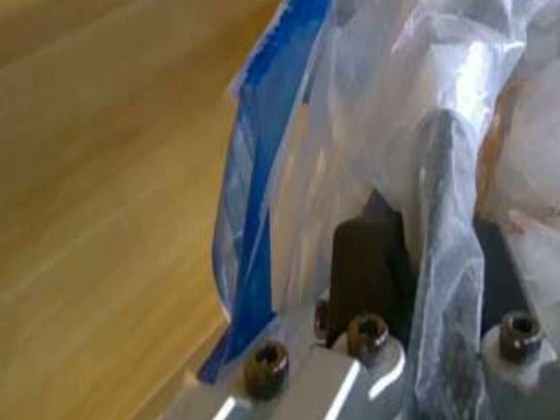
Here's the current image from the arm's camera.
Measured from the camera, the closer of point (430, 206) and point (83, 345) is point (430, 206).
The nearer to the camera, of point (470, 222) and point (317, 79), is point (470, 222).
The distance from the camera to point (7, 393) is forty-one centimetres.
